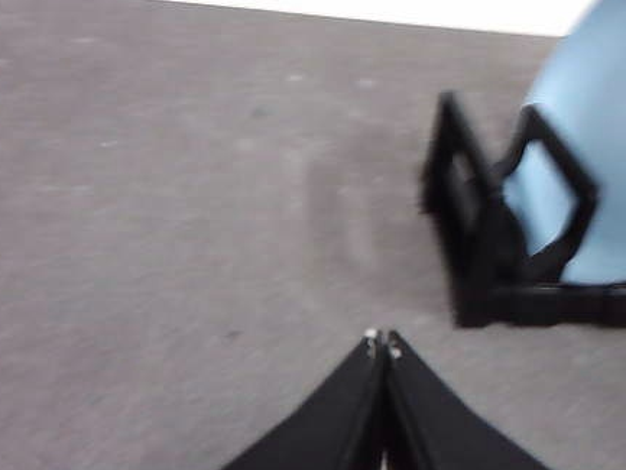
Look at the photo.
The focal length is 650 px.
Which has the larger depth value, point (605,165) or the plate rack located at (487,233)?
Point (605,165).
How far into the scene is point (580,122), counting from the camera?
~40 centimeters.
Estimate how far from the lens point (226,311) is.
~32 centimeters.
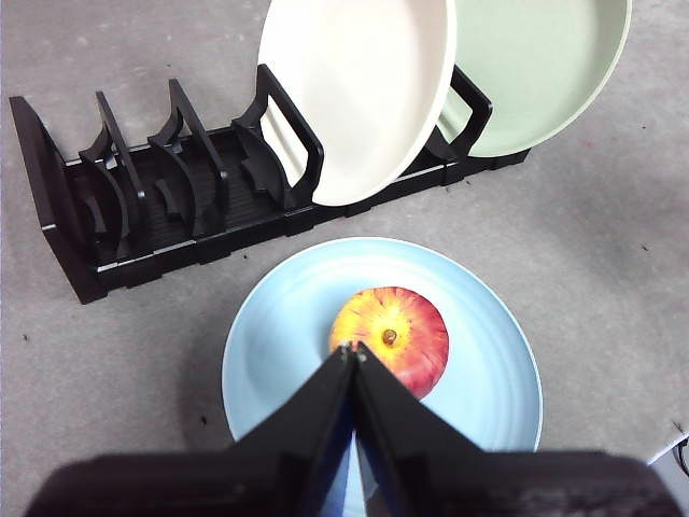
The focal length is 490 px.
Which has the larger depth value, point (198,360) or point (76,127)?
Point (76,127).
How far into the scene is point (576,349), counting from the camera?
~37 centimeters.
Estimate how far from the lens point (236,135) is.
~42 centimeters.
